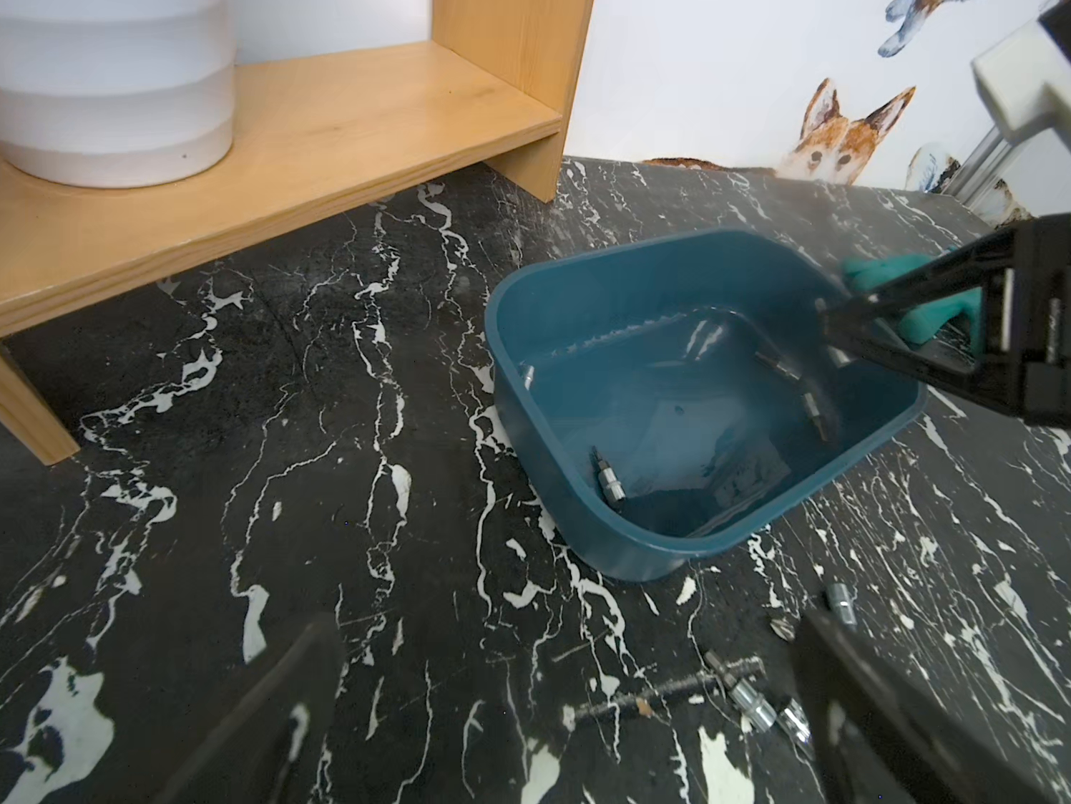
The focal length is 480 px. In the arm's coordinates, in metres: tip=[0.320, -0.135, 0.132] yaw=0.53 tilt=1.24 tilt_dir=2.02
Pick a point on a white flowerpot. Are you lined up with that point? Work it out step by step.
White flowerpot: pixel (78, 46)
Spot straight below the gripper: (497, 741)
Error right in the picture ≈ -0.182 m
Error up in the picture ≈ 0.166 m
Picture right, in the arm's axes = (cos(yaw), sin(yaw)) = (cos(0.53), sin(0.53)) = (0.863, 0.506)
Picture up, in the arm's axes = (-sin(yaw), cos(yaw)) = (-0.506, 0.863)
Move = error right × picture right + error up × picture up = -0.182 × (0.863, 0.506) + 0.166 × (-0.506, 0.863) = (-0.241, 0.051) m
Target = tip + move = (0.320, -0.135) + (-0.241, 0.051) = (0.079, -0.084) m
Distance to move = √((-0.241)² + 0.051²) = 0.246 m
Lined up (within 0.02 m)? 0.246 ≥ 0.02, so no
